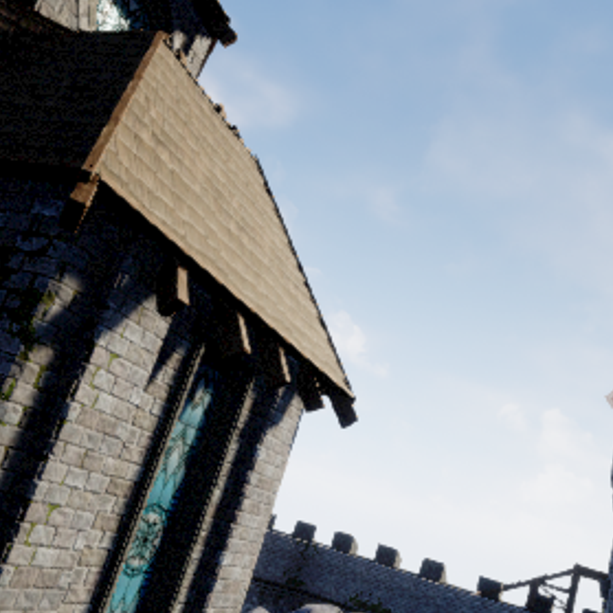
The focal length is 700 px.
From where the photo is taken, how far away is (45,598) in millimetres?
6734

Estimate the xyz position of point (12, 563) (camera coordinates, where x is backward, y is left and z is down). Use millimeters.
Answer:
(-6317, 2538, 2262)

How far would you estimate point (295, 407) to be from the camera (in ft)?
35.4

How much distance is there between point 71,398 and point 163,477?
248 centimetres

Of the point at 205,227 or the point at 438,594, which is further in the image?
the point at 438,594

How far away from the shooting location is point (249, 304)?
852cm

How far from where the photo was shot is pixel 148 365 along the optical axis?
7539 millimetres

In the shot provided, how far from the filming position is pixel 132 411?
7.44 metres

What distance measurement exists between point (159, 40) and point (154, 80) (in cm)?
104

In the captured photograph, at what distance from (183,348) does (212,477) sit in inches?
78.9

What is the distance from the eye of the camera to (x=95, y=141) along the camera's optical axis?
6586 millimetres

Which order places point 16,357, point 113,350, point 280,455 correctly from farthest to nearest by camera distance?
point 280,455 → point 113,350 → point 16,357

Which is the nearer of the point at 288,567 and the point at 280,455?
the point at 280,455

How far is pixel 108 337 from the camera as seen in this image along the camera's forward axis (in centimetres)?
695

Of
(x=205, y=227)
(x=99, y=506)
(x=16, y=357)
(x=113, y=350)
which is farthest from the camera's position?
(x=205, y=227)

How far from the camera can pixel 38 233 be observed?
675 cm

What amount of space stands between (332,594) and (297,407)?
104ft

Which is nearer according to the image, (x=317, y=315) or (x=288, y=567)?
(x=317, y=315)

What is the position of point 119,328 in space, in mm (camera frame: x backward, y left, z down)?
(-7068, 1791, 235)

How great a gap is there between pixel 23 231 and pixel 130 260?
0.98 m

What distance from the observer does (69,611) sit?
7374 millimetres

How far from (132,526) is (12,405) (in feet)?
7.68

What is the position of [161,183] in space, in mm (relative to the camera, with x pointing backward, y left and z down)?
(-7499, 1463, -1252)
